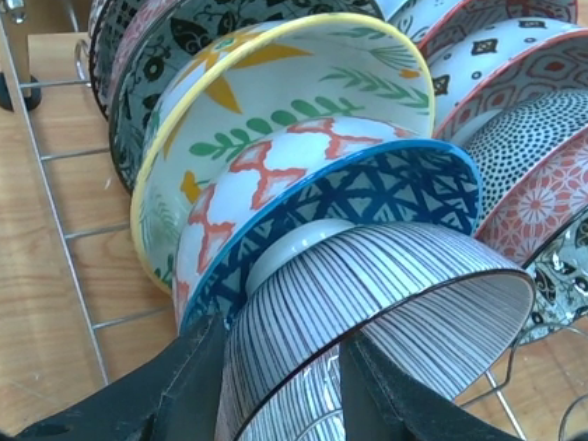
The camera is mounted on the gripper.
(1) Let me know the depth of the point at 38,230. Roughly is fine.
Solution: about 25 centimetres
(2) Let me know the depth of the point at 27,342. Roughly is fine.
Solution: about 22 centimetres
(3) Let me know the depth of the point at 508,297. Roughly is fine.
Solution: about 18 centimetres
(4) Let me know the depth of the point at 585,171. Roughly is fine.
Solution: about 20 centimetres
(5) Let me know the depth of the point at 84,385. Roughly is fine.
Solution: about 22 centimetres
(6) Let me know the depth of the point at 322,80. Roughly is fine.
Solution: about 22 centimetres
